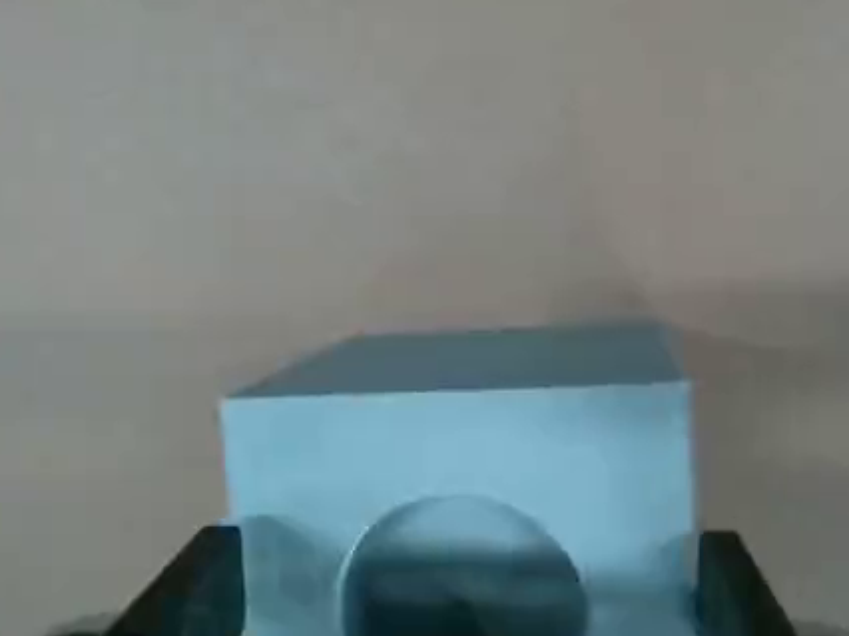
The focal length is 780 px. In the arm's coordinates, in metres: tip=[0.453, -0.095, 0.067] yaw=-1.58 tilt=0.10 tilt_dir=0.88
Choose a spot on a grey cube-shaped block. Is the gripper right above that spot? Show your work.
Grey cube-shaped block: pixel (473, 599)
Where the gripper would land: (475, 540)
Error right in the image ≈ -0.001 m
Error up in the image ≈ -0.013 m
Image right, in the arm's axes = (cos(yaw), sin(yaw)) = (cos(-1.58), sin(-1.58)) = (-0.009, -1.000)
Image up, in the arm's axes = (-sin(yaw), cos(yaw)) = (1.000, -0.009)
Move = error right × image right + error up × image up = -0.001 × (-0.009, -1.000) + (-0.013) × (1.000, -0.009) = (-0.013, 0.001) m
Goal = tip + move = (0.453, -0.095) + (-0.013, 0.001) = (0.440, -0.094) m
Length of the move = √((-0.013)² + 0.001²) = 0.013 m
Lined up (within 0.02 m)? 0.013 < 0.02, so yes
